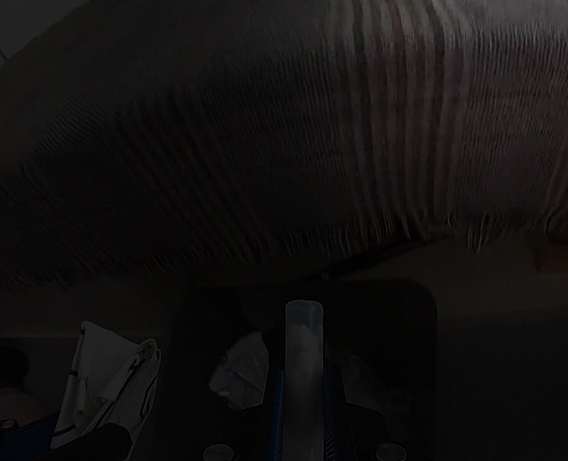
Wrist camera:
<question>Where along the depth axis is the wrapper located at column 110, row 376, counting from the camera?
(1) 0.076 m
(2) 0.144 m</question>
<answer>(2) 0.144 m</answer>
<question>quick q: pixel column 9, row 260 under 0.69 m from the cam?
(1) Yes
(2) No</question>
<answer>(1) Yes</answer>
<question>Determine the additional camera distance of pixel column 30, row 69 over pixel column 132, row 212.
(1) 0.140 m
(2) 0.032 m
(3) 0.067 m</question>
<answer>(1) 0.140 m</answer>
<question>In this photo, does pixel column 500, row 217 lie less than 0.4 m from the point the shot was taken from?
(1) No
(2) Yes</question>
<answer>(2) Yes</answer>
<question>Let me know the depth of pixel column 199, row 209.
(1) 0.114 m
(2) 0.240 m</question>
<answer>(2) 0.240 m</answer>
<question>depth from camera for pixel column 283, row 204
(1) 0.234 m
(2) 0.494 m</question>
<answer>(1) 0.234 m</answer>
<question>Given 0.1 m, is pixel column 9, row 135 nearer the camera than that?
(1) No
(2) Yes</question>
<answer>(1) No</answer>
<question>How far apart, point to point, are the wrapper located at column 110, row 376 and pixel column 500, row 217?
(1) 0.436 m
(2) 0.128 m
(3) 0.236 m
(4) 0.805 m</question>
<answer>(3) 0.236 m</answer>
